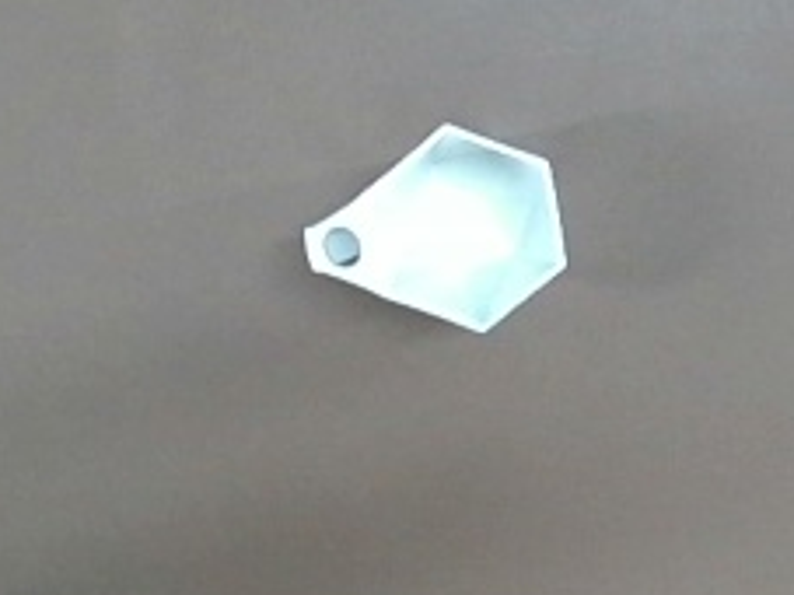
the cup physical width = 105 mm
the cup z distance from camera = 656 mm
